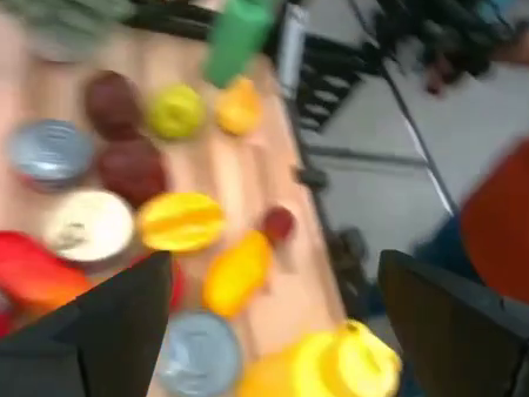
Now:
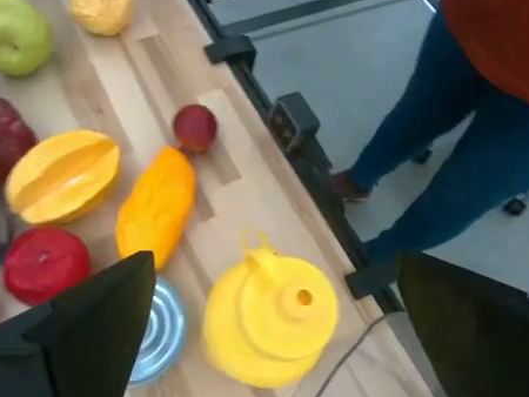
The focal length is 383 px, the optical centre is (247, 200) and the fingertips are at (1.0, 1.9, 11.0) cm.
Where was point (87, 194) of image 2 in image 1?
[195, 241]
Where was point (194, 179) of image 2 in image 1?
[267, 261]
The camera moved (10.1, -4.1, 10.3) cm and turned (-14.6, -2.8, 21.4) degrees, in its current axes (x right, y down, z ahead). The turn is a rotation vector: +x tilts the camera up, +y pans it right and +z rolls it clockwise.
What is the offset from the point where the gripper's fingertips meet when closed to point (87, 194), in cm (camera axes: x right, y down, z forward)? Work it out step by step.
Same point in image 1: (195, 241)
Lens distortion: small
Without the rotation = (195, 241) rotated by (14.6, 2.8, -21.4) degrees = (214, 158)
Shift in x = 214 - 87 = 127 px
Pixels from centre = 214 - 247 = -33 px
Depth = (focal length × move right - pixels from centre × move ahead) / shift = (383 × 10.1 - (-33) × 10.3) / 127 = (3868.3 - (-339.9)) / 127 = 4208.2 / 127 = 33.1 cm
Right of the camera = (x - centre x) × depth / focal length = (87 - 247) × 33.1 / 383 = -13.8 cm
Down from the camera = (y - centre y) × depth / focal length = (194 - 200) × 33.1 / 383 = -0.5 cm
Offset = (right, down, depth) - fingertips = (-13.8, -0.5, 33.1) - (1.0, 1.9, 11.0) = (-14.8, -2.4, 22.1) cm
Would closing now pinch that exact spot? no
